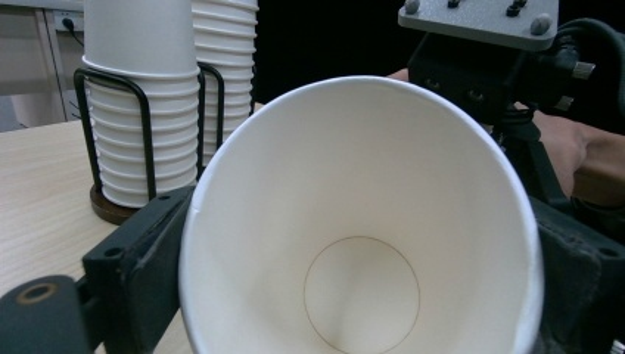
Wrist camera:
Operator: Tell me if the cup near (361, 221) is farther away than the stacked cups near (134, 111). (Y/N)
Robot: N
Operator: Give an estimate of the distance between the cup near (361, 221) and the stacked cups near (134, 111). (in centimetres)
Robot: 21.1 centimetres
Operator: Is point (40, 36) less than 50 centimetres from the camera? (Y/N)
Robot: N
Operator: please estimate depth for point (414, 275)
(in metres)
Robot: It's roughly 0.107 metres from the lens.
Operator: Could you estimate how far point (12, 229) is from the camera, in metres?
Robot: Maybe 0.259 metres.
